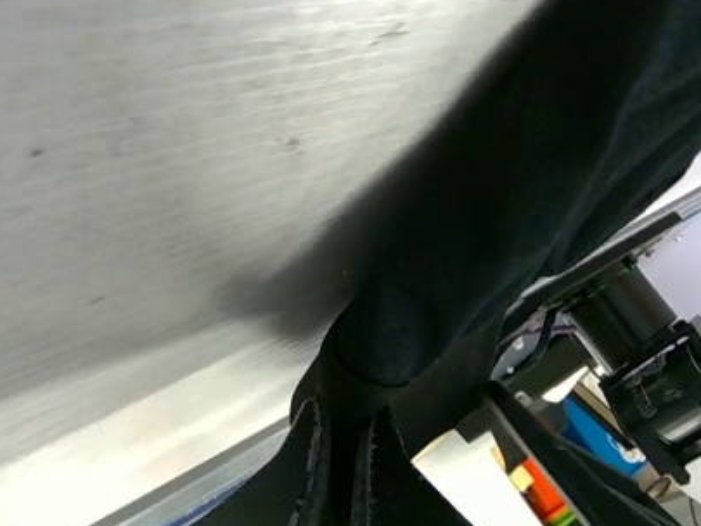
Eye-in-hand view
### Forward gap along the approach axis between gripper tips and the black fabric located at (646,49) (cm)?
2.4

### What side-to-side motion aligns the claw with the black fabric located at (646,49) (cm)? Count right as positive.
4.8

